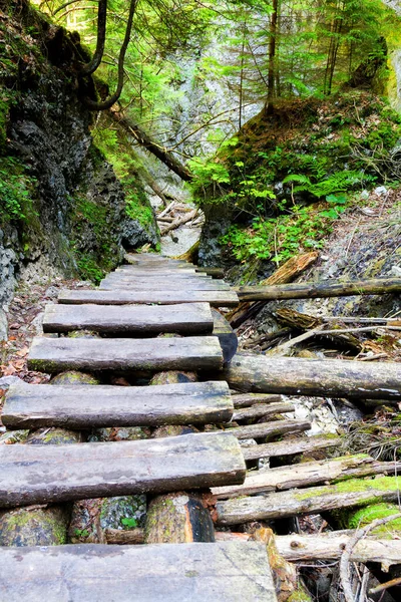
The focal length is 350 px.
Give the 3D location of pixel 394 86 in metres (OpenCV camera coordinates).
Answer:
(4.60, -5.07, 8.41)

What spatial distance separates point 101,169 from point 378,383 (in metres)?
9.28

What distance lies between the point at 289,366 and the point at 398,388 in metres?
0.73

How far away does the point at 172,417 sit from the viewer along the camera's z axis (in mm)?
1849

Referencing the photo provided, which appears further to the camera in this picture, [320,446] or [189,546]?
[320,446]

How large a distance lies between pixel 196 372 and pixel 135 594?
4.79 feet

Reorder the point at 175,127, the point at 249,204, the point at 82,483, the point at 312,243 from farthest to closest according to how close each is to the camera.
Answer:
the point at 175,127
the point at 249,204
the point at 312,243
the point at 82,483

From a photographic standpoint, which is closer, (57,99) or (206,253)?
(57,99)

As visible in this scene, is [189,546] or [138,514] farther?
[138,514]

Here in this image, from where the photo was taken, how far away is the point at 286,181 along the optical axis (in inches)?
326

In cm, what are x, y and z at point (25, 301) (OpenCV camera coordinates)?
(-220, 1, 445)

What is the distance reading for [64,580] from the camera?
3.41ft

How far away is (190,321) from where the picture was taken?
2770 mm

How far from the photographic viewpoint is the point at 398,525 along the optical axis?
1.73 m

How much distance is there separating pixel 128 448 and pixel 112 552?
47 cm

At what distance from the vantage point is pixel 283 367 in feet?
8.24

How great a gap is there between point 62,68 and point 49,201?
3.43 m

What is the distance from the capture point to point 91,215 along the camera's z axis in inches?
328

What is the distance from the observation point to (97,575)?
105 centimetres

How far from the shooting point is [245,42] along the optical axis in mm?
9062

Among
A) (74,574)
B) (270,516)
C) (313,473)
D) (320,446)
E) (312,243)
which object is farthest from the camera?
(312,243)

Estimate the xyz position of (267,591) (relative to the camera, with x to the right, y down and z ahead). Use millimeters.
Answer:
(195, 850, 1038)

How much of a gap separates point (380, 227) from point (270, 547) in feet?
20.2
